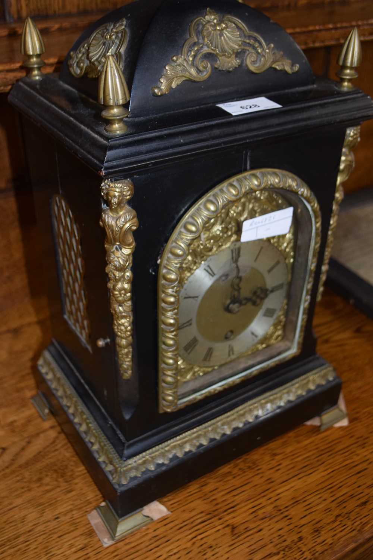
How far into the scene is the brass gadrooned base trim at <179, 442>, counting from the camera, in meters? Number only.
0.881
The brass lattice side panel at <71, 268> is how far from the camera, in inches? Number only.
34.4
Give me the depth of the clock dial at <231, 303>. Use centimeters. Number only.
85.4
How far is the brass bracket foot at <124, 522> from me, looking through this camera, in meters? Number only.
0.867
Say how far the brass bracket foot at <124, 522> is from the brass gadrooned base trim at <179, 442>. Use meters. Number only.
0.093
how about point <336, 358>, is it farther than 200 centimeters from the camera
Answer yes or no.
No
